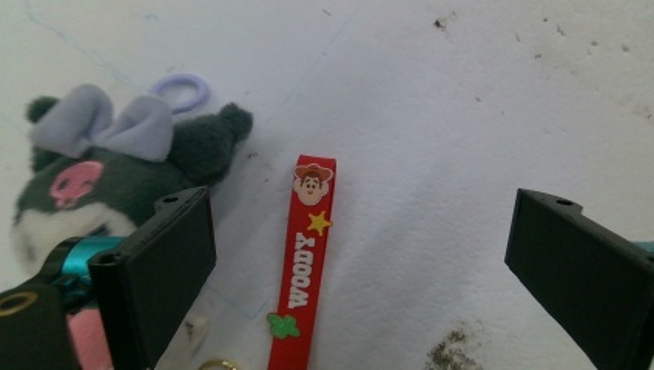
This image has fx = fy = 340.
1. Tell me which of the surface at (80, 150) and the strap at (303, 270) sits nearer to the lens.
Pretty sure it's the surface at (80, 150).
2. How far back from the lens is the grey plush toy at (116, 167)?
The depth is 11.4cm.
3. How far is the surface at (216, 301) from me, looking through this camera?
15.3cm, roughly.
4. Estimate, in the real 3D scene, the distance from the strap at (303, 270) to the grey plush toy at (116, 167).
Estimated: 8.1cm.
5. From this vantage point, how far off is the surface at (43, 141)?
11.3cm, roughly.
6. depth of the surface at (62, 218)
Somewhere near 10.8cm.
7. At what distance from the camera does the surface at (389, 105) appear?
Roughly 16.3cm from the viewpoint.
